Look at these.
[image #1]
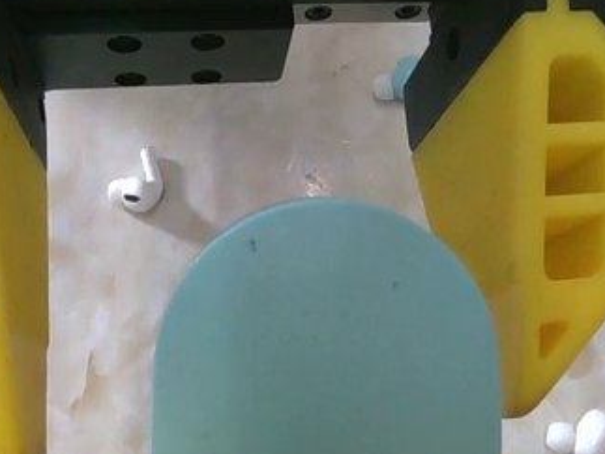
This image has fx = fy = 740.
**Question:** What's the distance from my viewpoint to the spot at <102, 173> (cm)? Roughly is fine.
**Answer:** 34cm

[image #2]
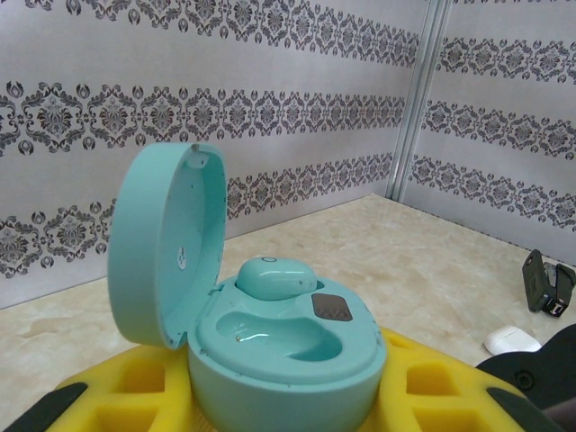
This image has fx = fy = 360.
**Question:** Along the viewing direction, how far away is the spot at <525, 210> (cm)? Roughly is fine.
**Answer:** 75cm

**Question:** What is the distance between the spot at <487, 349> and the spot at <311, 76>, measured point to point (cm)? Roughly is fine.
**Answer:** 48cm

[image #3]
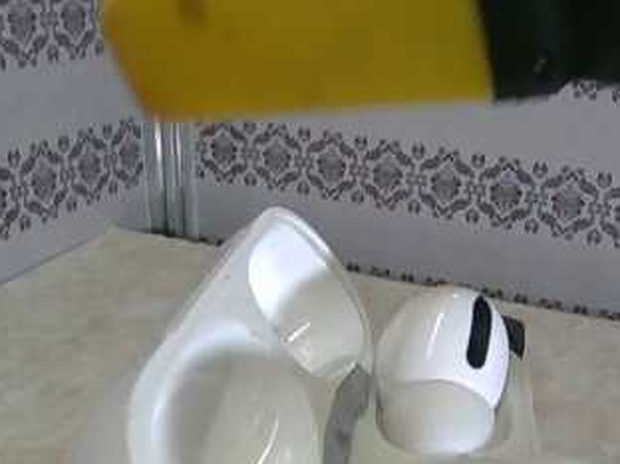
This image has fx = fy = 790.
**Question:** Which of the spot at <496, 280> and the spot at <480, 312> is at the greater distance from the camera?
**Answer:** the spot at <496, 280>

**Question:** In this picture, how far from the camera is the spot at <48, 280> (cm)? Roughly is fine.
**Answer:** 70cm

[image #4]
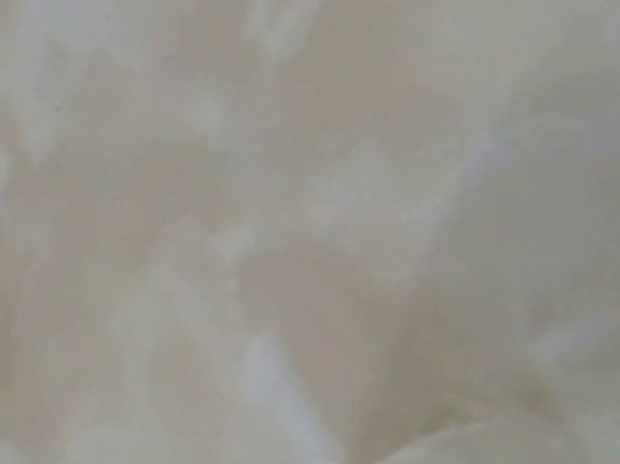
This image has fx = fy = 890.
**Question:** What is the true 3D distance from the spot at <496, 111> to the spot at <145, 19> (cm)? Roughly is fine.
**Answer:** 7cm

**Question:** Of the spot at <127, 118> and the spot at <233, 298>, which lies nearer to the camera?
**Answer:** the spot at <233, 298>

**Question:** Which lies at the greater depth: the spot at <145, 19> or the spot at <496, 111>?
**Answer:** the spot at <145, 19>

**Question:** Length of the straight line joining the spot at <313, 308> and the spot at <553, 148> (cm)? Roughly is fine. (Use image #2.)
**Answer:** 82cm

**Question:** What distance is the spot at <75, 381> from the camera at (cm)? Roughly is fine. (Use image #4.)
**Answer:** 16cm

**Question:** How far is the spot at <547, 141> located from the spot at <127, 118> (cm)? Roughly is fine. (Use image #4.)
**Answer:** 8cm

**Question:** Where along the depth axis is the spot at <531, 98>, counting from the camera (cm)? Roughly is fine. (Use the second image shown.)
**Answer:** 69cm

